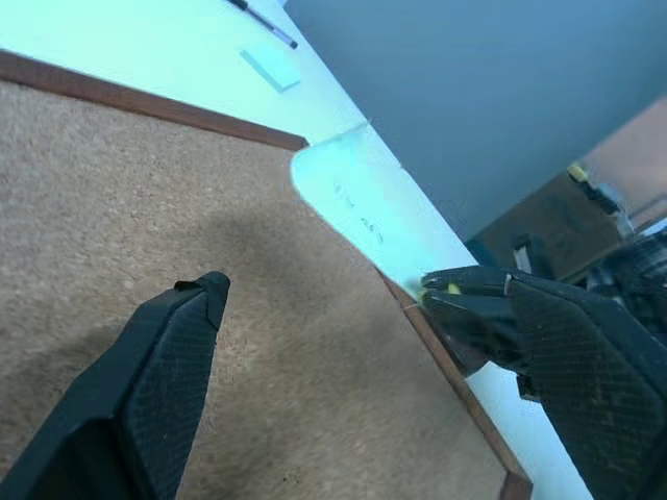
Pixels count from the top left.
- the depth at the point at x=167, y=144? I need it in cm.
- 20cm
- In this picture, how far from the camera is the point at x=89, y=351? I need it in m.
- 0.12m
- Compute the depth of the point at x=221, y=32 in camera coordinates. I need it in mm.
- 387mm
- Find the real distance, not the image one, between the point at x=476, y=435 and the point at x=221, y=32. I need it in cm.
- 40cm
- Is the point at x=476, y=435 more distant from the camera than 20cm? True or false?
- true
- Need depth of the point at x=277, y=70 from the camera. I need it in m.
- 0.42m
